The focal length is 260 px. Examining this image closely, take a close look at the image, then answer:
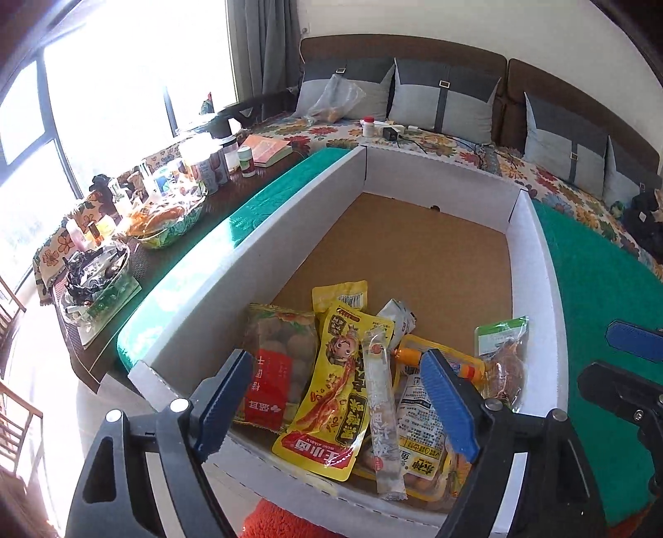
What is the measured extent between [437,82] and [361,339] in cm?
133.5

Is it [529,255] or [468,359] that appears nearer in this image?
[468,359]

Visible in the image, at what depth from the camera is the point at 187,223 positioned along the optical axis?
0.507 meters

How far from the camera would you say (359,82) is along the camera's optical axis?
40.77 inches

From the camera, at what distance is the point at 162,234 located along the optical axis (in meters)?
0.466

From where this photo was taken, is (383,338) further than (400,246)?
No

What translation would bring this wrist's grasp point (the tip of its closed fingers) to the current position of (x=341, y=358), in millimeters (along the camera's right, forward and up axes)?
(6, 93, -31)

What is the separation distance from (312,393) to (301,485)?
0.097 metres

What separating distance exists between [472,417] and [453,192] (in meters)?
0.420

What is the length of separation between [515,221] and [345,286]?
31.7 cm

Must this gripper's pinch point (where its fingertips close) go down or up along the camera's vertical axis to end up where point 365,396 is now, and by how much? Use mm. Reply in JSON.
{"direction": "down", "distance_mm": 59}

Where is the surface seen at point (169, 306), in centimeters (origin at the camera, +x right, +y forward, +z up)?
(-23.5, 30.7, -3.0)

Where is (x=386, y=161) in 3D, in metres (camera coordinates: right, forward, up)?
(0.091, 0.410, 0.220)

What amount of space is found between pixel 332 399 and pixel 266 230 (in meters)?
0.171

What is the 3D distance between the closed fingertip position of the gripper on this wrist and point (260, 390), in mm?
97

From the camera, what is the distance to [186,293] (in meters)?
0.322

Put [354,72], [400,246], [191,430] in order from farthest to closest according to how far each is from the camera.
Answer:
[354,72]
[400,246]
[191,430]

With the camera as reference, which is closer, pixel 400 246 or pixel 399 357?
pixel 399 357

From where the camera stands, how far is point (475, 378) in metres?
0.206

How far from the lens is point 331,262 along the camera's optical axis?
0.349 meters

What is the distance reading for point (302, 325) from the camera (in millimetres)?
235

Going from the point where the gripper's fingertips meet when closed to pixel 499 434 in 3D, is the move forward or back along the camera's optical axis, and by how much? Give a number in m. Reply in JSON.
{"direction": "back", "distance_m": 0.076}

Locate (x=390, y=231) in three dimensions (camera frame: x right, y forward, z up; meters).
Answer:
(0.087, 0.391, 0.084)

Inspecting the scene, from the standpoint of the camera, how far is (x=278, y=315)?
0.769 ft

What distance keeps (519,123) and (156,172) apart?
5.435 feet

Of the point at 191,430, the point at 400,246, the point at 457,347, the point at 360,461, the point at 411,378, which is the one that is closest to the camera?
the point at 191,430

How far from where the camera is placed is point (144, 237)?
0.446 meters
